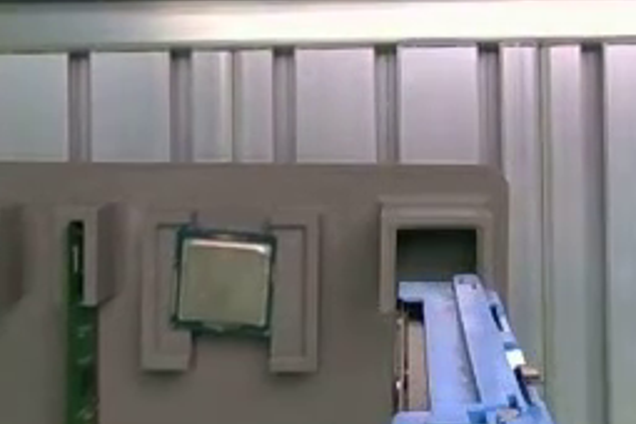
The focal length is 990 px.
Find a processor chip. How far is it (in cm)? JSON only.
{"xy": [225, 268], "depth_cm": 35.8}
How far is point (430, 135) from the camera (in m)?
0.379
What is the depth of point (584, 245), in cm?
38.0
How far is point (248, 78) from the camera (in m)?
0.379
